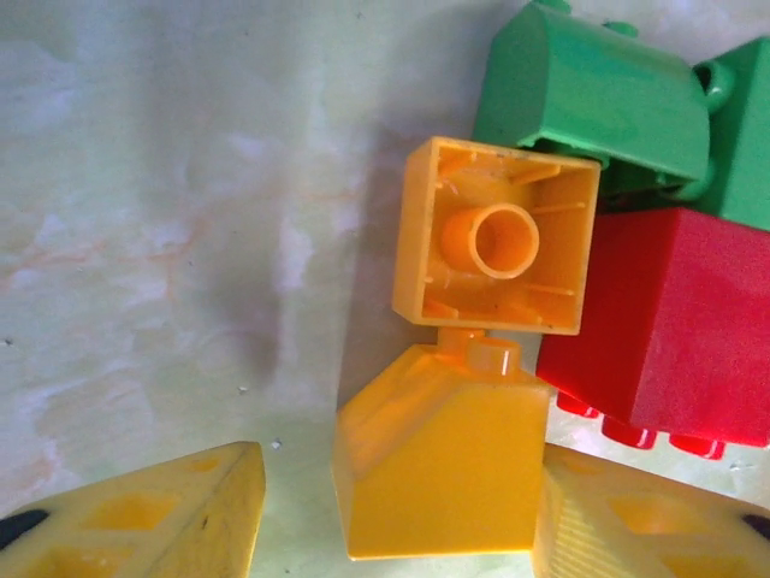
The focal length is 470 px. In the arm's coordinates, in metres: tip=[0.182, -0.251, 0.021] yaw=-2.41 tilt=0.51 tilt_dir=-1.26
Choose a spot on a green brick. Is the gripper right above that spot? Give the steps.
Green brick: at (591, 102)
Going straight down, the gripper lands at: (390, 436)
Error right in the picture ≈ 0.026 m
Error up in the picture ≈ 0.061 m
Picture right, in the arm's axes = (cos(yaw), sin(yaw)) = (cos(-2.41), sin(-2.41)) = (-0.744, -0.668)
Picture up, in the arm's axes = (-sin(yaw), cos(yaw)) = (0.668, -0.744)
Move = error right × picture right + error up × picture up = 0.026 × (-0.744, -0.668) + 0.061 × (0.668, -0.744) = (0.021, -0.063) m
Goal = tip + move = (0.182, -0.251) + (0.021, -0.063) = (0.203, -0.314) m
Distance to move = √(0.021² + (-0.063)²) = 0.066 m
Lined up (within 0.02 m)? 0.066 ≥ 0.02, so no
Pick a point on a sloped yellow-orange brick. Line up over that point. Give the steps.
Sloped yellow-orange brick: at (439, 463)
Going straight down, the gripper lands at: (390, 436)
Error right in the picture ≈ 0.003 m
Error up in the picture ≈ 0.002 m
Picture right, in the arm's axes = (cos(yaw), sin(yaw)) = (cos(-2.41), sin(-2.41)) = (-0.744, -0.668)
Picture up, in the arm's axes = (-sin(yaw), cos(yaw)) = (0.668, -0.744)
Move = error right × picture right + error up × picture up = 0.003 × (-0.744, -0.668) + 0.002 × (0.668, -0.744) = (-0.001, -0.003) m
Goal = tip + move = (0.182, -0.251) + (-0.001, -0.003) = (0.181, -0.254) m
Distance to move = √((-0.001)² + (-0.003)²) = 0.003 m
Lined up before moving (within 0.02 m)? 0.003 < 0.02, so yes
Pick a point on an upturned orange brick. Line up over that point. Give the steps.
Upturned orange brick: at (501, 235)
Going straight down, the gripper lands at: (390, 436)
Error right in the picture ≈ 0.020 m
Error up in the picture ≈ 0.041 m
Picture right, in the arm's axes = (cos(yaw), sin(yaw)) = (cos(-2.41), sin(-2.41)) = (-0.744, -0.668)
Picture up, in the arm's axes = (-sin(yaw), cos(yaw)) = (0.668, -0.744)
Move = error right × picture right + error up × picture up = 0.020 × (-0.744, -0.668) + 0.041 × (0.668, -0.744) = (0.013, -0.044) m
Goal = tip + move = (0.182, -0.251) + (0.013, -0.044) = (0.195, -0.295) m
Distance to move = √(0.013² + (-0.044)²) = 0.046 m
Lined up before moving (within 0.02 m)? 0.046 ≥ 0.02, so no
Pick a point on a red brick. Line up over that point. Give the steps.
Red brick: at (674, 325)
Going straight down, the gripper lands at: (390, 436)
Error right in the picture ≈ 0.044 m
Error up in the picture ≈ 0.025 m
Picture right, in the arm's axes = (cos(yaw), sin(yaw)) = (cos(-2.41), sin(-2.41)) = (-0.744, -0.668)
Picture up, in the arm's axes = (-sin(yaw), cos(yaw)) = (0.668, -0.744)
Move = error right × picture right + error up × picture up = 0.044 × (-0.744, -0.668) + 0.025 × (0.668, -0.744) = (-0.016, -0.048) m
Goal = tip + move = (0.182, -0.251) + (-0.016, -0.048) = (0.166, -0.299) m
Distance to move = √((-0.016)² + (-0.048)²) = 0.051 m
Lined up before moving (within 0.02 m)? 0.051 ≥ 0.02, so no
